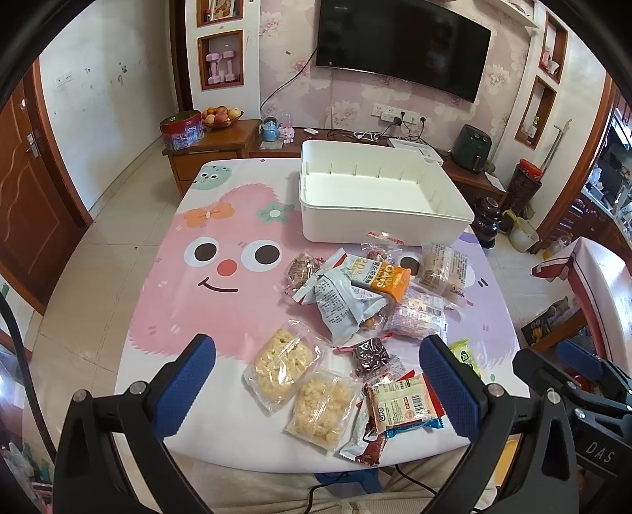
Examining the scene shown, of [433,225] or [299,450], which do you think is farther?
[433,225]

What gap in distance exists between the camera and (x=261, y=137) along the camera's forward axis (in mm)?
1313

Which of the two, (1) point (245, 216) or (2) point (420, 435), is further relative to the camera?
(1) point (245, 216)

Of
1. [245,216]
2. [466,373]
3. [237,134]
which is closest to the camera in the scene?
[466,373]

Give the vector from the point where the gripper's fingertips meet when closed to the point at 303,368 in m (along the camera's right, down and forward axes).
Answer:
(-0.012, 0.082, 0.136)

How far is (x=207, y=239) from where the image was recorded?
0.413 meters

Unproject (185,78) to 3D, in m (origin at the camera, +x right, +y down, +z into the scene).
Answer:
(-1.482, -2.176, 1.837)

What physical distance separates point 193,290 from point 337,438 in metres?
0.293

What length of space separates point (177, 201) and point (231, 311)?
156.0 centimetres

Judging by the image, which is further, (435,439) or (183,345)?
(183,345)

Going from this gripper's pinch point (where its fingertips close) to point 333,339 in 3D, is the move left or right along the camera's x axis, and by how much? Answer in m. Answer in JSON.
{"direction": "right", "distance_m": 0.025}

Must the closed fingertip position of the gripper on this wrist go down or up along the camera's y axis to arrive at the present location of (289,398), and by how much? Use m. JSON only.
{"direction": "down", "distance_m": 0.116}

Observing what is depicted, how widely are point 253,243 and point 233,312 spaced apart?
0.435ft

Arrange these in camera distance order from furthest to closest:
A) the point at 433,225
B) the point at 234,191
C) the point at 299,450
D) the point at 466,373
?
the point at 234,191 → the point at 433,225 → the point at 299,450 → the point at 466,373

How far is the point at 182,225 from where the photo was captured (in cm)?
43.3

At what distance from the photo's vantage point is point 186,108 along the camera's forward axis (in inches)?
84.76

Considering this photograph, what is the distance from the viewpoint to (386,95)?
1.231m

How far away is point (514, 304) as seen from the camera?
3.749ft

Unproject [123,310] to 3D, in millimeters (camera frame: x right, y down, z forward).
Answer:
(-1014, 225, 979)

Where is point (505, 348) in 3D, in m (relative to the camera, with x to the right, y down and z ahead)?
(0.326, 0.137, 0.304)

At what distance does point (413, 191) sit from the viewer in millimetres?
538

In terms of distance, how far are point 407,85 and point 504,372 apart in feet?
5.343

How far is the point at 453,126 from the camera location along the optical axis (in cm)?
132.5

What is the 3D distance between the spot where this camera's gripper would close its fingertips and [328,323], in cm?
16.8

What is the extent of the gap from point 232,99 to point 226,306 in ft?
4.744

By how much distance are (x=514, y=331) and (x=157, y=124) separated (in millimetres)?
3241

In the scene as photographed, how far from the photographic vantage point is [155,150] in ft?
6.811
